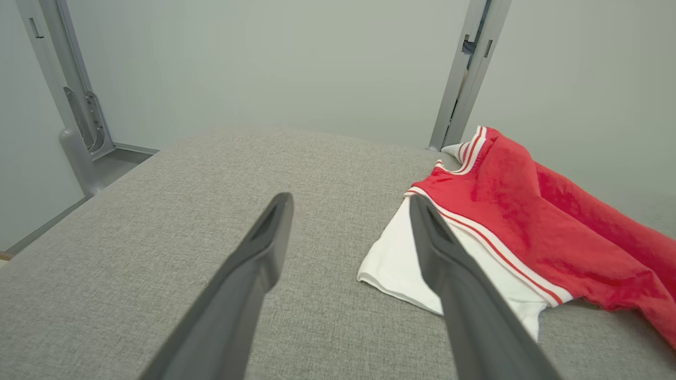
Operator: What's the depth of the surface at (156, 250) in this frame, in cm? Number only.
Robot: 23.1
Operator: What's the depth of the surface at (544, 276) in this frame, in cm? Number only.
Robot: 22.0
Operator: What's the depth of the surface at (652, 193) in this frame, in cm? Number only.
Robot: 39.7
Operator: What's the depth of the surface at (90, 9) in this frame, in cm? Number only.
Robot: 69.9
Operator: What's the depth of the surface at (555, 311) in this frame, in cm? Number only.
Robot: 21.0
Operator: What's the depth of the surface at (479, 333) in this frame, in cm? Number only.
Robot: 6.1
Operator: If you measured straight from the surface at (544, 276) to the surface at (555, 311) with a ruler, what would you get, in cm? Number only.
Robot: 2.5
Operator: How far back from the lens is the surface at (558, 164), in cm? Number only.
Robot: 70.7
